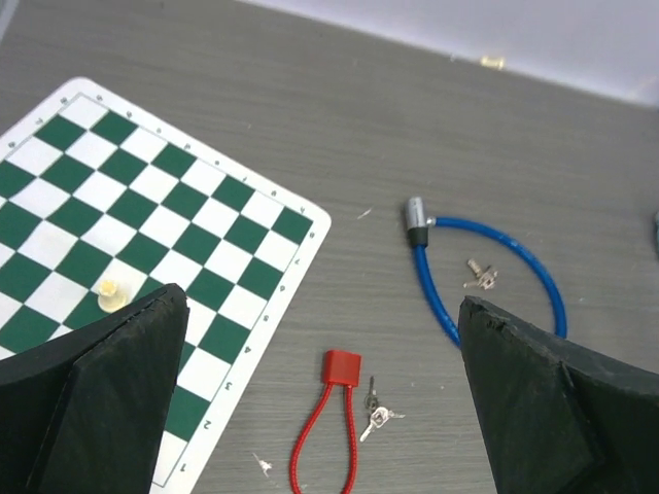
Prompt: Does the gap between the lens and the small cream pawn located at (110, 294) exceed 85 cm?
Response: no

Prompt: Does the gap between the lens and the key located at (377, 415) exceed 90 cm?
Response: no

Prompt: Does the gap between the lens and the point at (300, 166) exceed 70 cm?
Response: no

